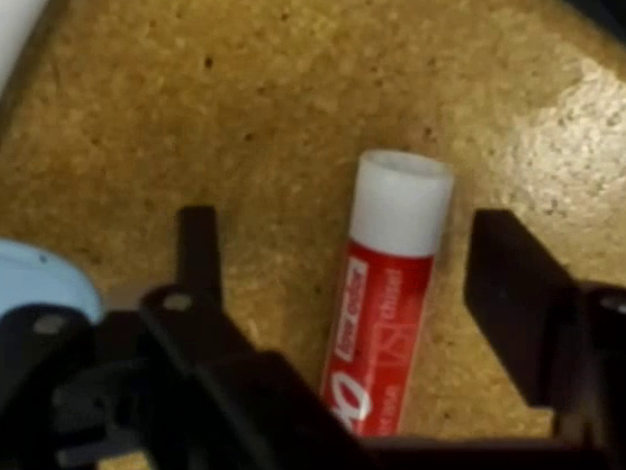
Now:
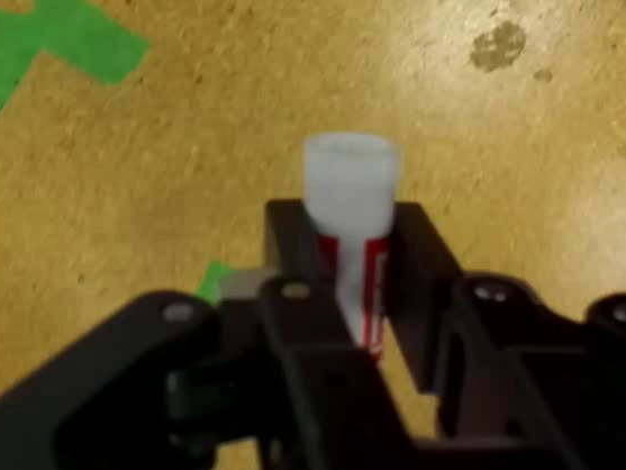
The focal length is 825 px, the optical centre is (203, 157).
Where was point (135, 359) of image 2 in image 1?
on the gripper
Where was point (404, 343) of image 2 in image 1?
on the gripper
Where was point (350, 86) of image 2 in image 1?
out of view
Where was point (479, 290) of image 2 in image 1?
on the gripper
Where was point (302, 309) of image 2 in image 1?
on the gripper
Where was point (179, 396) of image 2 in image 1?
on the gripper
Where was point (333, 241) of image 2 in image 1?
on the gripper
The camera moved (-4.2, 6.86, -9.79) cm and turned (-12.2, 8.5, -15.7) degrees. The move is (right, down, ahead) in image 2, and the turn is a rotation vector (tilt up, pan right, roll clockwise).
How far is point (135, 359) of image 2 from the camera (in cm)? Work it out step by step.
Same point in image 1: it moves with the camera, so can't triangulate
Depth ≈ 10.8 cm
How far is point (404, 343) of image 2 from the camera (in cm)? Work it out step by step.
Same point in image 1: it moves with the camera, so can't triangulate
Depth ≈ 15.9 cm
